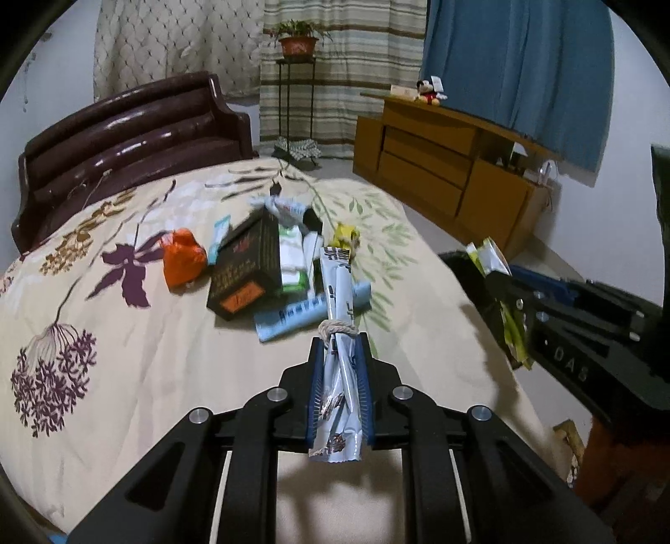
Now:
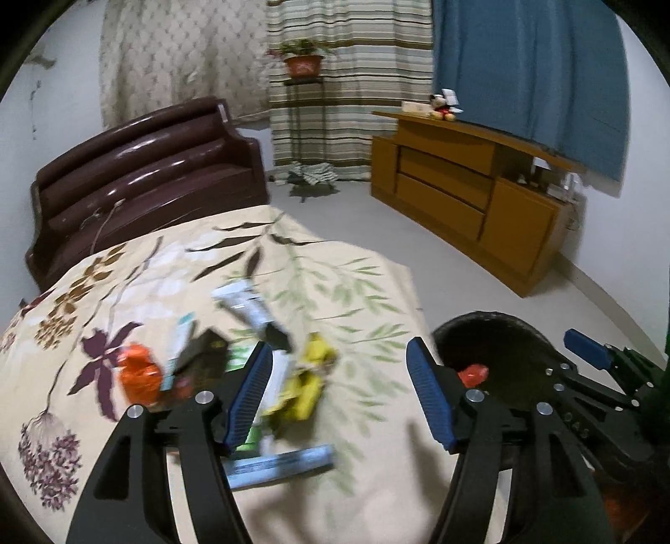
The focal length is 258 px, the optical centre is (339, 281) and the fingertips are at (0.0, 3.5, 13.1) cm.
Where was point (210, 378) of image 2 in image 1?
[270, 233]
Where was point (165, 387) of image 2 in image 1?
[210, 261]
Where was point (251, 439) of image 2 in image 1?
[301, 281]
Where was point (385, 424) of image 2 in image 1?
[404, 282]
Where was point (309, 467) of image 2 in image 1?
[354, 303]
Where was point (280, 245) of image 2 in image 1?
[294, 182]
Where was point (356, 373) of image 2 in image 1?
[375, 250]
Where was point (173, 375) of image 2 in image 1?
[217, 253]
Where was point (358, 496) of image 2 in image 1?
[393, 331]
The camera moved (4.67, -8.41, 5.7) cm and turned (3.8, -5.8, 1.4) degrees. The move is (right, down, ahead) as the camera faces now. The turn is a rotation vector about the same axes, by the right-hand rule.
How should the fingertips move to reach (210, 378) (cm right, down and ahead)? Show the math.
In image 1: (270, 233)
Lens distortion: too large to triangulate
Estimated depth ≈ 13.8 cm
Right of the camera ≈ -8.0 cm
Down from the camera ≈ 6.0 cm
From the fingertips = (right, down, depth) - fingertips = (-8.0, 6.0, 13.8) - (0.0, 3.5, 13.1) = (-8.0, 2.5, 0.7) cm
Would closing now pinch that exact spot? no
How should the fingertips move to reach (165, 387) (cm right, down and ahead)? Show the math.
In image 1: (210, 261)
Lens distortion: too large to triangulate
Estimated depth ≈ 15.4 cm
Right of the camera ≈ -13.5 cm
Down from the camera ≈ 8.2 cm
From the fingertips = (right, down, depth) - fingertips = (-13.5, 8.2, 15.4) - (0.0, 3.5, 13.1) = (-13.5, 4.7, 2.3) cm
Would closing now pinch that exact spot? no
